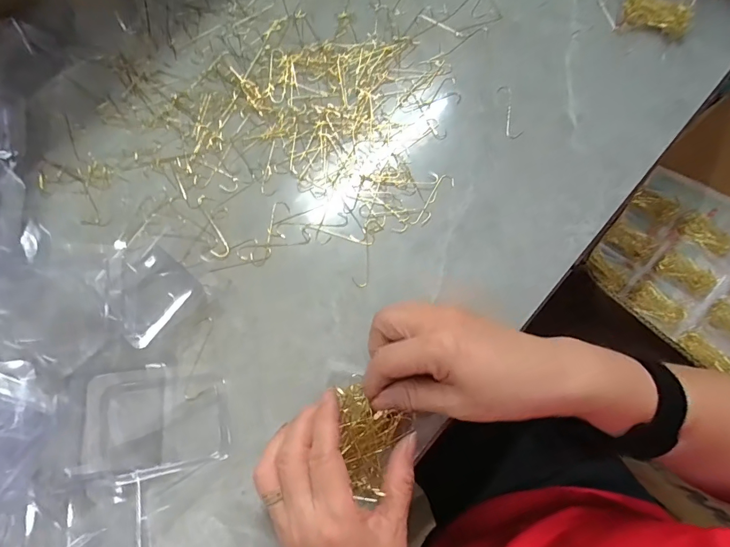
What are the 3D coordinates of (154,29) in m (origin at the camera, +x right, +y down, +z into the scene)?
(-0.225, -0.261, 0.448)

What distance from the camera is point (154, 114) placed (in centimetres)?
40.7

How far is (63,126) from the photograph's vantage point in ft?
1.308

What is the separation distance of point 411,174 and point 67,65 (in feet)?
1.205

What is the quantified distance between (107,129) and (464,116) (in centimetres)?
34.3

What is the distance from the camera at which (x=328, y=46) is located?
44.1 centimetres

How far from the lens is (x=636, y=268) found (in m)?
0.611

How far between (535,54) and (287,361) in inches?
16.17

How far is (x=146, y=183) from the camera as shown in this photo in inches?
14.92

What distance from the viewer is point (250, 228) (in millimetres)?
365

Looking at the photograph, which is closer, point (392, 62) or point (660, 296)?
point (392, 62)

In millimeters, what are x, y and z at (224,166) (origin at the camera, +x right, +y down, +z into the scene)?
(-130, -99, 386)

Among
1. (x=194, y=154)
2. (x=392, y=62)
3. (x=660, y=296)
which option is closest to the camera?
(x=194, y=154)

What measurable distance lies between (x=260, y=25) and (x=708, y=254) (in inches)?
26.86

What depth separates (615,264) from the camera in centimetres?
61.6

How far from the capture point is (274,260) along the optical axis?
1.158 ft

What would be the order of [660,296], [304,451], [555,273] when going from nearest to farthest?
[304,451] < [555,273] < [660,296]

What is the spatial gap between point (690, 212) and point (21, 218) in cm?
83.1

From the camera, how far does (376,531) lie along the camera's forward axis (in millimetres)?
247

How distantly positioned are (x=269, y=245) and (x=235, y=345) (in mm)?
88

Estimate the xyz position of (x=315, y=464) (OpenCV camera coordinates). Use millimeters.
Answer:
(-29, 113, 248)

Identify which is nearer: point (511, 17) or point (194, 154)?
point (194, 154)

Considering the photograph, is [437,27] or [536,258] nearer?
[536,258]
